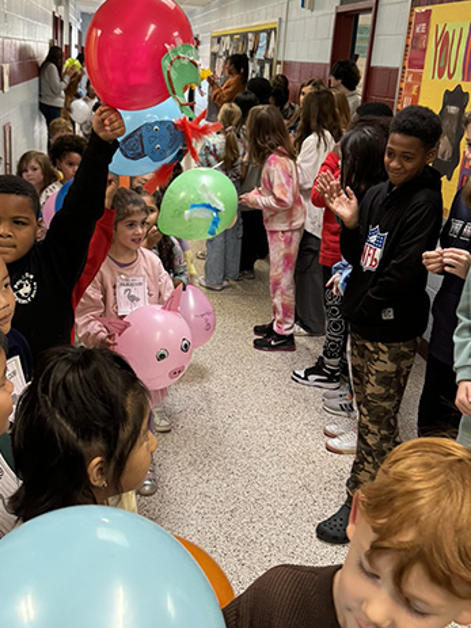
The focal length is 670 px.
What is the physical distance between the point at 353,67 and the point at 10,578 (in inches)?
192

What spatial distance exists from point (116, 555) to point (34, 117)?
8272mm

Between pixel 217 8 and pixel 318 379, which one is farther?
pixel 217 8

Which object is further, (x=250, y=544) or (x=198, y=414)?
(x=198, y=414)

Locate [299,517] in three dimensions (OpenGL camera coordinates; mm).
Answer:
(241, -769, -2602)

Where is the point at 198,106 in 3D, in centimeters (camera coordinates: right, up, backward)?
(-17, 98, -314)

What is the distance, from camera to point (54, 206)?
9.78ft

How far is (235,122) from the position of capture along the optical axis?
513cm

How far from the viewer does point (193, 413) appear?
337 cm

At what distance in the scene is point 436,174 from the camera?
2.36 metres

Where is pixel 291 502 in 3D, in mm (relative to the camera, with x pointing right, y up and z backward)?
(218, -739, -2696)

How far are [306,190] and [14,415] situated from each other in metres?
3.06

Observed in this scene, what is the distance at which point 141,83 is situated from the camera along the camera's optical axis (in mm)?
1905

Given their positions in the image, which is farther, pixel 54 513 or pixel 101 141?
pixel 101 141

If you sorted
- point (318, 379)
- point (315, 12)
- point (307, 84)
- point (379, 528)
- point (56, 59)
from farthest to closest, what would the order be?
1. point (56, 59)
2. point (315, 12)
3. point (307, 84)
4. point (318, 379)
5. point (379, 528)

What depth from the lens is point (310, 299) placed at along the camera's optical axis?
14.6 feet

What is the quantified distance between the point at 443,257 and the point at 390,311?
0.97 feet

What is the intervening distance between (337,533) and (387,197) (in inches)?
48.0

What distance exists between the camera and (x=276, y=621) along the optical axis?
939mm

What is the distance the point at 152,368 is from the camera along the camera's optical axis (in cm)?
233

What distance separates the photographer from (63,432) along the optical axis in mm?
1107

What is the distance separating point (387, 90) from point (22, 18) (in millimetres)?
4201

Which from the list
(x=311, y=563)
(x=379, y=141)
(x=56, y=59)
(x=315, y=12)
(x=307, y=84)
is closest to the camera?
(x=311, y=563)
